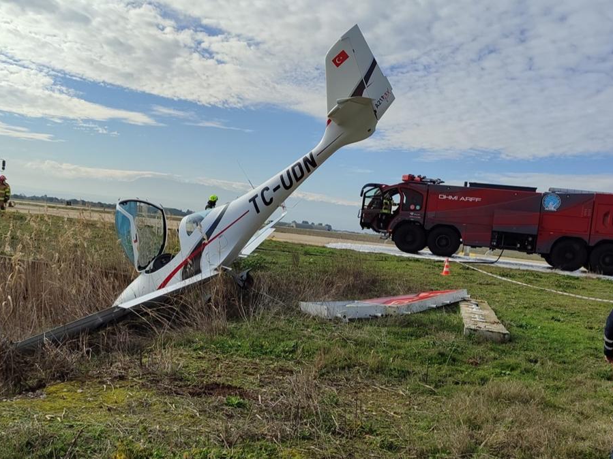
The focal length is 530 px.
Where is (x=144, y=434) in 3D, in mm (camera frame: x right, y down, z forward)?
(-999, 1265, 3223)

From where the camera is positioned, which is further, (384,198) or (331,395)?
(384,198)

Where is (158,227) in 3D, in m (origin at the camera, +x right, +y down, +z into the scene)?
(-2.11, -0.02, 7.48)

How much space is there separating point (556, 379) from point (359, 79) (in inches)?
185

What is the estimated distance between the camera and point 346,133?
7.78 m

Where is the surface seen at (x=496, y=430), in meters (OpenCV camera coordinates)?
(1.26, 1.34, 3.57)

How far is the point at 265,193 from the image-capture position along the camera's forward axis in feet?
25.5

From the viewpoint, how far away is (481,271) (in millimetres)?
15004

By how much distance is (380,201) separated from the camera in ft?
65.6

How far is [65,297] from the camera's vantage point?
695 cm

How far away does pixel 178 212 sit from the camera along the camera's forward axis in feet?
26.8

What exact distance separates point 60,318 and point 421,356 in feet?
14.9

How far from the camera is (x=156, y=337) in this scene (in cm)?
605

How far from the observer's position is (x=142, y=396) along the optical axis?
401 centimetres

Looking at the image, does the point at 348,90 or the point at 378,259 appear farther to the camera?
the point at 378,259

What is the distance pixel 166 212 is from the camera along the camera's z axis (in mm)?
7408

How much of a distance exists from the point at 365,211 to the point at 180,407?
54.9 ft

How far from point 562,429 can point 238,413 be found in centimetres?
225

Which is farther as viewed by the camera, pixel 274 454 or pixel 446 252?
pixel 446 252

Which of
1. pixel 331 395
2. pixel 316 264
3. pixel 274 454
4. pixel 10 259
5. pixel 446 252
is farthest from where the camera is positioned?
pixel 446 252

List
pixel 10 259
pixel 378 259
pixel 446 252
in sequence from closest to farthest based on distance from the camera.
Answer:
1. pixel 10 259
2. pixel 378 259
3. pixel 446 252

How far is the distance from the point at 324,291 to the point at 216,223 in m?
2.02

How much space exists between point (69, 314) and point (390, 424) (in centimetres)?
478
